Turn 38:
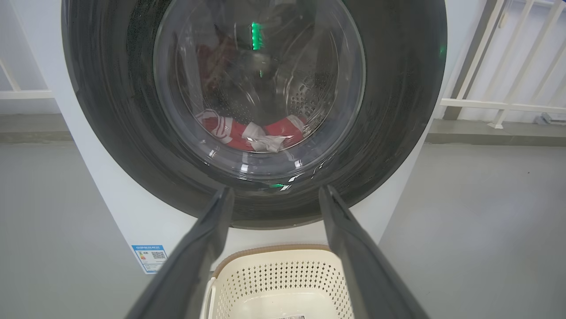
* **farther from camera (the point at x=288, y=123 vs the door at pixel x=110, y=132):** the point at x=288, y=123
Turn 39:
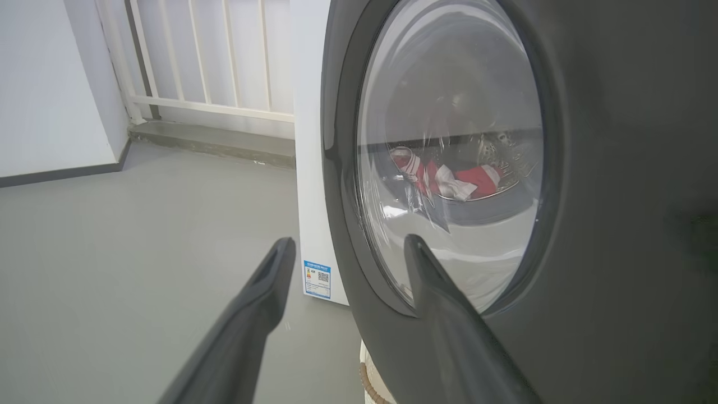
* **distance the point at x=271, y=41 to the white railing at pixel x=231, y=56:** 7.6 inches
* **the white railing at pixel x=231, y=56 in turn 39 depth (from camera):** 43.1 inches
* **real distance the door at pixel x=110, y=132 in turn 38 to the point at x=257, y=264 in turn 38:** 14.7 inches
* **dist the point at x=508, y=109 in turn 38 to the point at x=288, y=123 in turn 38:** 54.9 inches
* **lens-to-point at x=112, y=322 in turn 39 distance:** 23.9 inches
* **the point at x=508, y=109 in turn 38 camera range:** 44.1 inches
